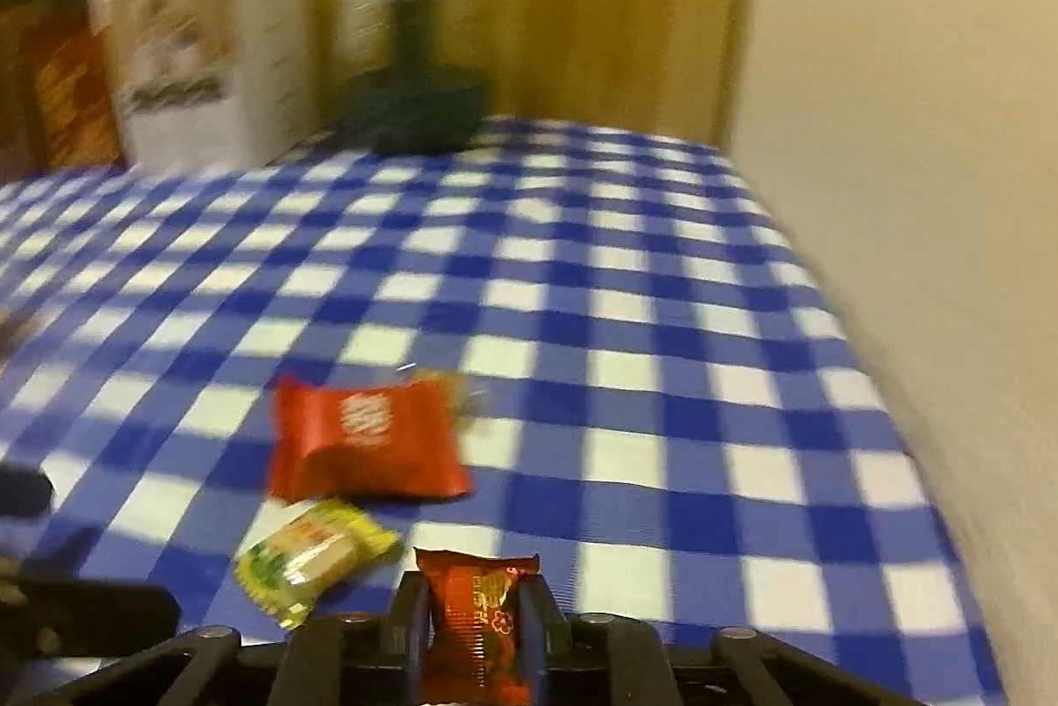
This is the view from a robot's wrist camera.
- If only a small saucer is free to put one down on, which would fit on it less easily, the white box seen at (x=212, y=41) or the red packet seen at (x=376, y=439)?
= the white box
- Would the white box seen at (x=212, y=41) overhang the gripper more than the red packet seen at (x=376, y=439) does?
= yes
